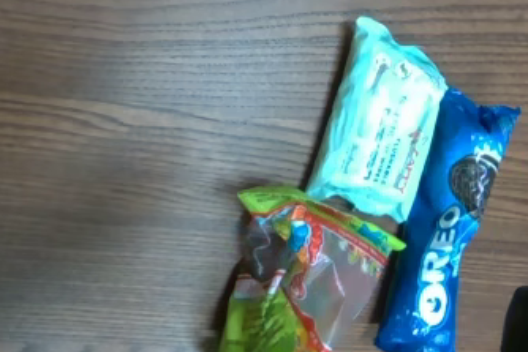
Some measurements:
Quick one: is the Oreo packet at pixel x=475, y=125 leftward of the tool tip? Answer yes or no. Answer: No
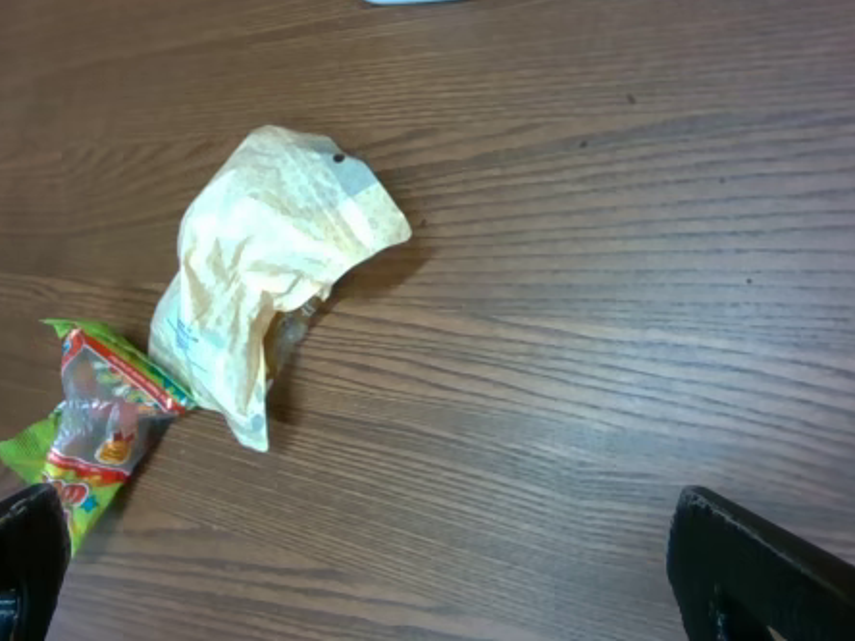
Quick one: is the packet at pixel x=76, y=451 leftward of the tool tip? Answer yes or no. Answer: Yes
